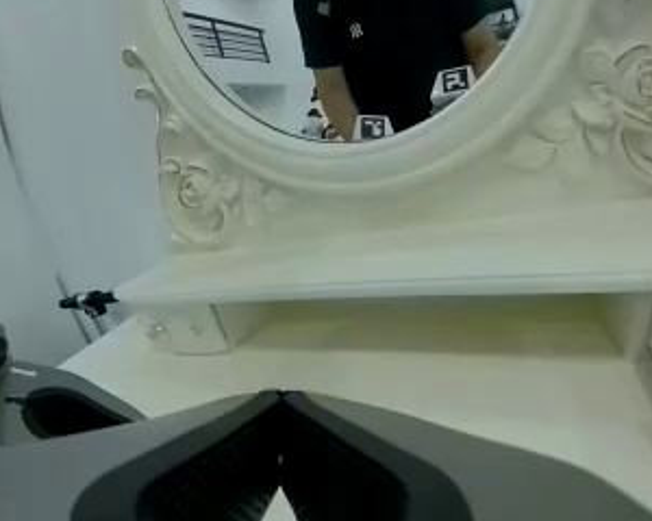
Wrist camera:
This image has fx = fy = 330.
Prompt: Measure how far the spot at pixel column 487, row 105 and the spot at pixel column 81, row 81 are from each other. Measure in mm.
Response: 687 millimetres

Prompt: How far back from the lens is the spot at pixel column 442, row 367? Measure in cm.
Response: 27 centimetres

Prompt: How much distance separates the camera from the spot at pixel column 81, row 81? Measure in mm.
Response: 481 millimetres

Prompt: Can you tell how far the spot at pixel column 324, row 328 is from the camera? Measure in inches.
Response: 15 inches

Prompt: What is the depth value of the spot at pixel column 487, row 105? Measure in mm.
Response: 248 millimetres

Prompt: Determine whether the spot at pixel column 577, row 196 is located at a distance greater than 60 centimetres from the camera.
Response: no

